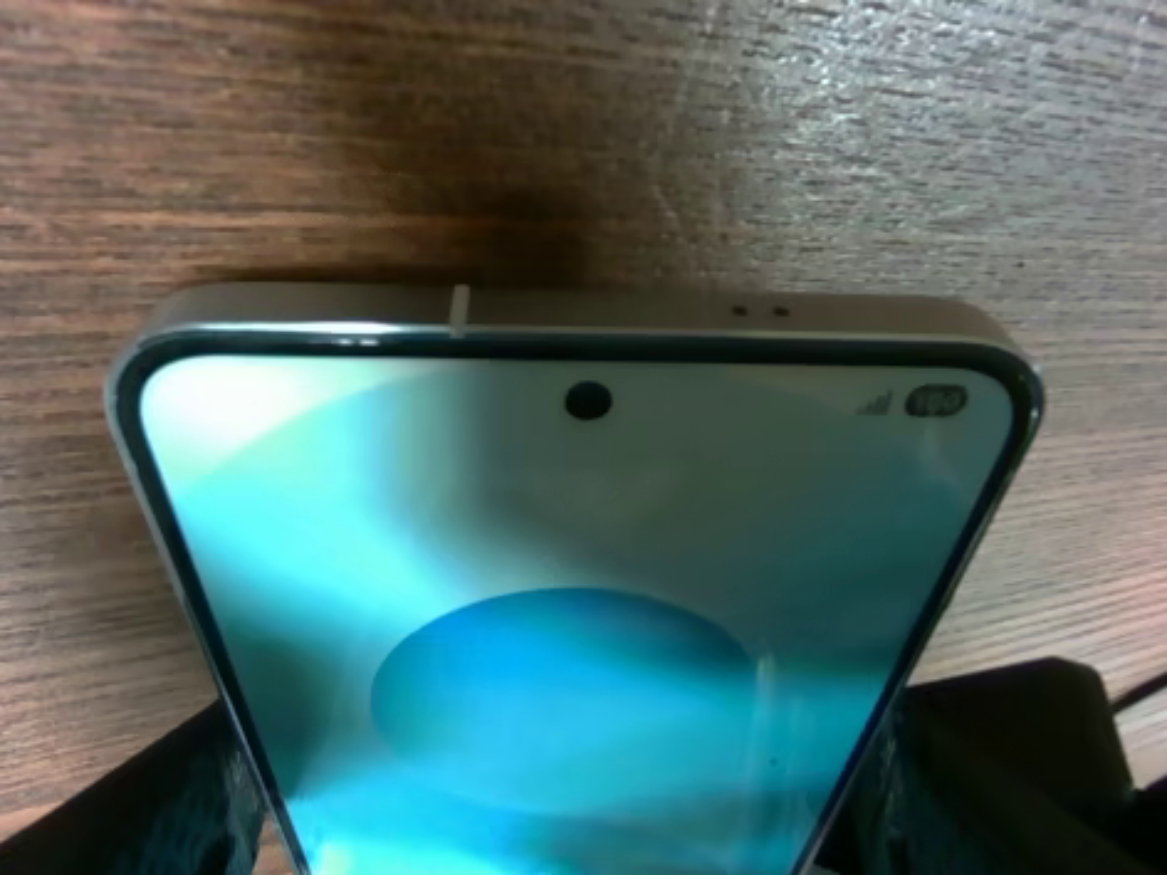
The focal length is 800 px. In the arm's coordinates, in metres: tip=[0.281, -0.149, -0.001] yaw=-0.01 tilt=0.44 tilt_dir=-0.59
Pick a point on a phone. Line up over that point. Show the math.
Phone: at (572, 527)
Spot straight below the gripper: (562, 730)
Error right in the picture ~ -0.002 m
Error up in the picture ~ 0.041 m
Picture right, in the arm's axes = (cos(yaw), sin(yaw)) = (cos(-0.01), sin(-0.01)) = (1.000, -0.010)
Picture up, in the arm's axes = (-sin(yaw), cos(yaw)) = (0.010, 1.000)
Move = error right * picture right + error up * picture up = -0.002 * (1.000, -0.010) + 0.041 * (0.010, 1.000) = (-0.002, 0.041) m
Goal = tip + move = (0.281, -0.149) + (-0.002, 0.041) = (0.279, -0.108) m
Length of the move = sqrt((-0.002)**2 + 0.041**2) = 0.041 m
Lined up to begin with (within 0.02 m)? 0.041 >= 0.02, so no
